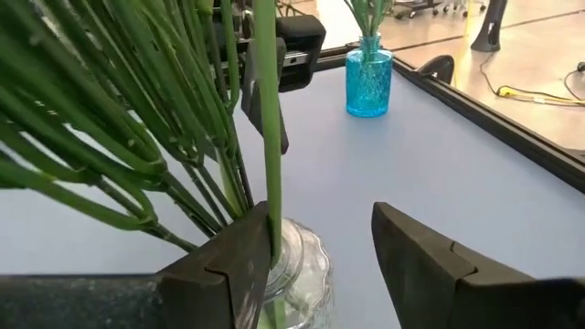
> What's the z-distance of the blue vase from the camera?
39.0 centimetres
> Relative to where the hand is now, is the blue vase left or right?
right
